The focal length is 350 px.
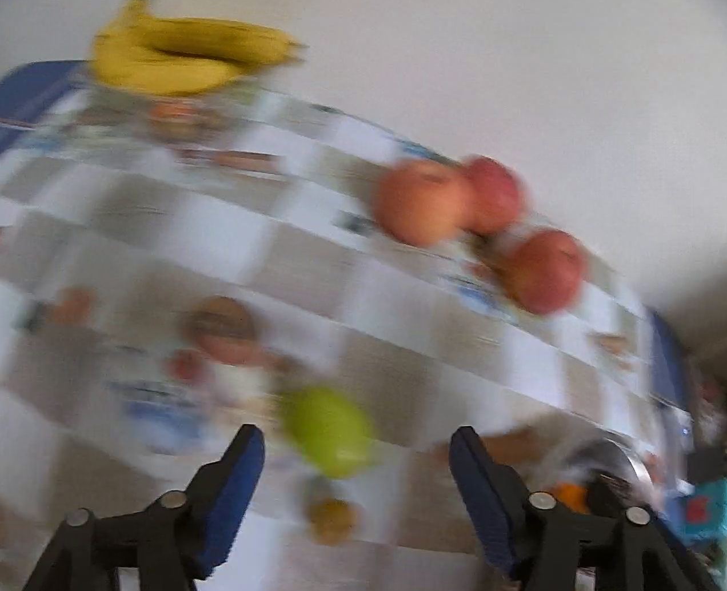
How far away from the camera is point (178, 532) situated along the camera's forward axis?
55 millimetres

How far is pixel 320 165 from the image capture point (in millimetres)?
296

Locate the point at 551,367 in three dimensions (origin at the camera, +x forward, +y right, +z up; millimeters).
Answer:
(267, 162, -58)

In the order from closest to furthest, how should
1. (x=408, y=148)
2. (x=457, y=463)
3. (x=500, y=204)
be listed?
(x=457, y=463), (x=500, y=204), (x=408, y=148)

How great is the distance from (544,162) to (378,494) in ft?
1.22

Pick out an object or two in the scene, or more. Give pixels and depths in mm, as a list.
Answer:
- green fruit [328,430]: 157 mm
- small brown fruit [331,512]: 155 mm

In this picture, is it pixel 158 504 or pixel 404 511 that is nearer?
pixel 158 504

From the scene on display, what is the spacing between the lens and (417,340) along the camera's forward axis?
9.06 inches

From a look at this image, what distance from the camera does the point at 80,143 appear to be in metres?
0.22

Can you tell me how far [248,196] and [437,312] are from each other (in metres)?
0.16

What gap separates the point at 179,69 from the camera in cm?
21.0

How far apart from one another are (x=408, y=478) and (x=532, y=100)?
36.0cm

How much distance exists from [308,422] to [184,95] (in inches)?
9.99

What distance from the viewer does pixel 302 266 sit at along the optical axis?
0.23 meters

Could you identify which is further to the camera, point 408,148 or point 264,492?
point 408,148

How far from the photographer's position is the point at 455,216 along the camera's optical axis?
24.9 cm

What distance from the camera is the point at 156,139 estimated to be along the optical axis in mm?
246

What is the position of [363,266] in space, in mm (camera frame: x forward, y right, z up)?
(246, 0, 20)
